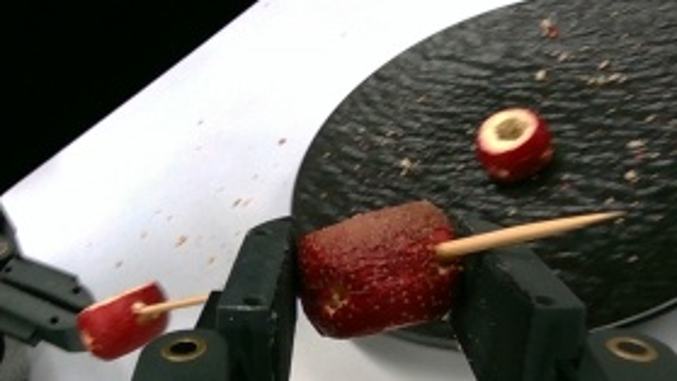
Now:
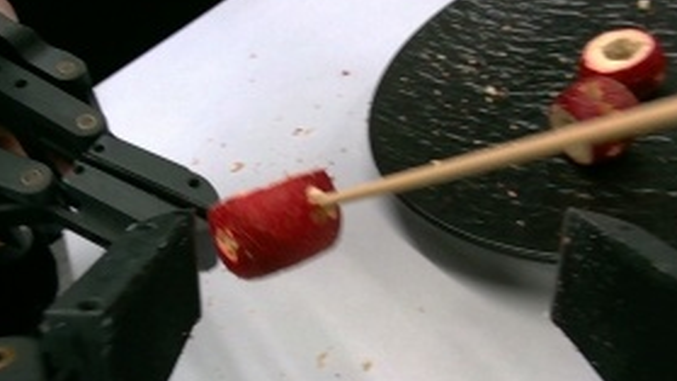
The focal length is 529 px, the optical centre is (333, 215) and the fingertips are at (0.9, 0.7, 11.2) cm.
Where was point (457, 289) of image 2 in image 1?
[367, 367]
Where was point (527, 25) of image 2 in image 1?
[440, 95]
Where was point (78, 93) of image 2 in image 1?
out of view
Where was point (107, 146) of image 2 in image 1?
[14, 267]
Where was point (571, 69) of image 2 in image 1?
[477, 140]
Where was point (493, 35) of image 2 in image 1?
[410, 105]
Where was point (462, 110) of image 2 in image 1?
[379, 184]
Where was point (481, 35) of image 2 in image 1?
[399, 105]
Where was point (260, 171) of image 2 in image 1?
[202, 244]
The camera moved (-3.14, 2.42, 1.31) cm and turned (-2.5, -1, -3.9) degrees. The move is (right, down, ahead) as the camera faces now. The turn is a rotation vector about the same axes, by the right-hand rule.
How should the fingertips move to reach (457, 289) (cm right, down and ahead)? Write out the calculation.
Same point in image 1: (367, 367)
Lens distortion: small
Without the rotation = (367, 367) rotated by (2.5, 1, 3.9) degrees = (366, 345)
Shift in x = 366 - 457 = -91 px
Pixels from centre = 366 - 333 = 33 px
Depth = (focal length * move right - pixels from centre * move ahead) / shift = (529 * (-3.14) - 33 * 1.31) / (-91) = (-1661.06 - 43.23) / (-91) = -1704.29 / (-91) = 18.7 cm
Right of the camera = (x - centre x) * depth / focal length = (457 - 333) * 18.7 / 529 = 4.4 cm
Down from the camera = (y - centre y) * depth / focal length = (289 - 215) * 18.7 / 529 = 2.6 cm
Offset = (right, down, depth) - fingertips = (4.4, 2.6, 18.7) - (0.9, 0.7, 11.2) = (3.5, 1.9, 7.5) cm
Between the fingers? no
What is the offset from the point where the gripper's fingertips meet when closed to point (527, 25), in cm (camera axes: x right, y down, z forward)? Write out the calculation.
Same point in image 1: (440, 95)
Lens distortion: small
Without the rotation = (440, 95) rotated by (2.5, 1, 3.9) degrees = (460, 78)
Shift in x = 460 - 527 = -67 px
Pixels from centre = 460 - 333 = 127 px
Depth = (focal length * move right - pixels from centre * move ahead) / shift = (529 * (-3.14) - 127 * 1.31) / (-67) = (-1661.06 - 166.37) / (-67) = -1827.43 / (-67) = 27.3 cm
Right of the camera = (x - centre x) * depth / focal length = (527 - 333) * 27.3 / 529 = 10.0 cm
Down from the camera = (y - centre y) * depth / focal length = (25 - 215) * 27.3 / 529 = -9.8 cm
Offset = (right, down, depth) - fingertips = (10.0, -9.8, 27.3) - (0.9, 0.7, 11.2) = (9.1, -10.5, 16.1) cm
Between the fingers? no
